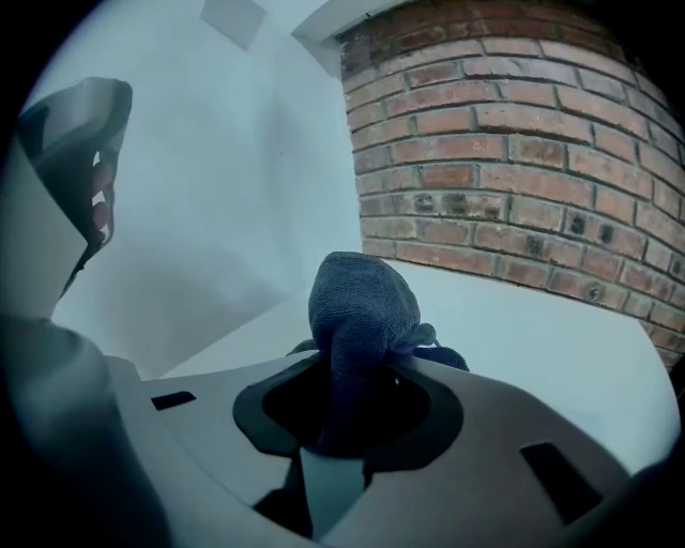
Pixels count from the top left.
distance camera the spot at (473, 321)
(a) 44 mm (b) 209 mm (c) 96 mm
b
Estimate how far from the lens the bunched dark blue cloth @ (359, 295) is.
(a) 98 mm (b) 11 mm (c) 47 mm (d) 22 mm
a
Estimate how far from the lens the spot at (295, 121) is.
(a) 608 mm (b) 57 mm (c) 126 mm (d) 277 mm
d
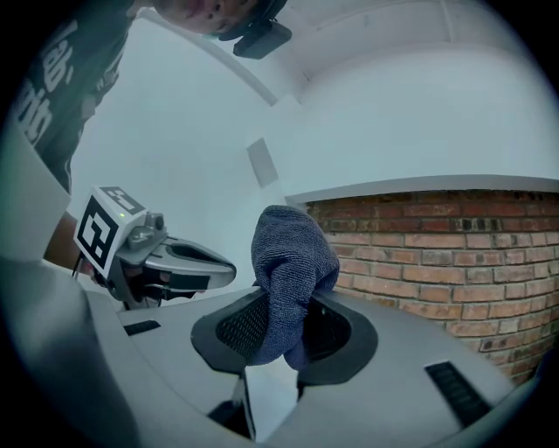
distance camera the cloth @ (289, 263)
(a) 85 mm (b) 224 mm (c) 138 mm
a
Estimate how far from the lens the spot at (318, 208) is.
(a) 353 mm (b) 2613 mm (c) 1340 mm (d) 688 mm
d
Estimate how far from the lens the spot at (339, 108) is.
(a) 630 mm (b) 1040 mm (c) 382 mm
a
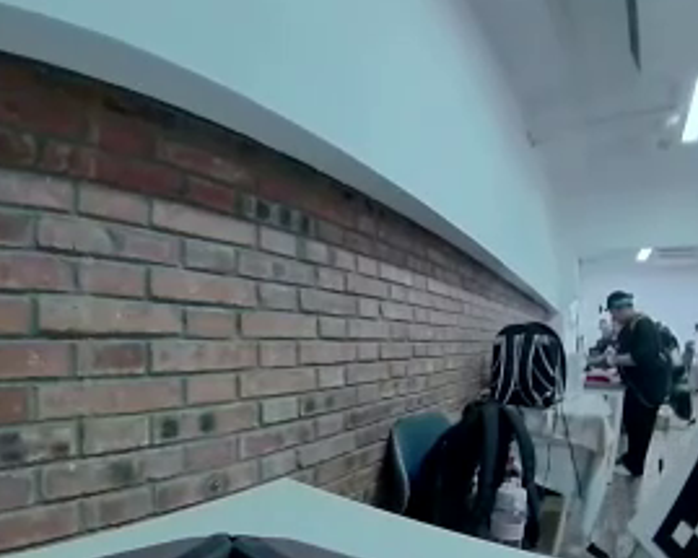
distance camera the spot at (538, 343)
(a) 4757 mm (b) 1899 mm (c) 3006 mm (d) 7528 mm
b
Estimate how far from the lens the bag @ (489, 447) is.
(a) 1769 mm (b) 1010 mm (c) 329 mm (d) 576 mm
b
Estimate how far from the lens the spot at (227, 515) is.
(a) 565 mm (b) 1232 mm
a
